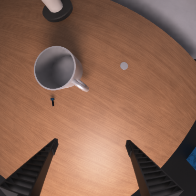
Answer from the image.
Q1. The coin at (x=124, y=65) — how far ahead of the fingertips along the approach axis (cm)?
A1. 18.4 centimeters.

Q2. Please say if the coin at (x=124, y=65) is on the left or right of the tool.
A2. Right.

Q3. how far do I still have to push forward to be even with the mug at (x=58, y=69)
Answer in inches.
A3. 7.5 inches.

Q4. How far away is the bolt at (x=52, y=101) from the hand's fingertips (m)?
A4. 0.207 meters.

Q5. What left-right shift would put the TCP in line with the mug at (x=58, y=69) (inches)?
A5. Left by 3.6 inches.

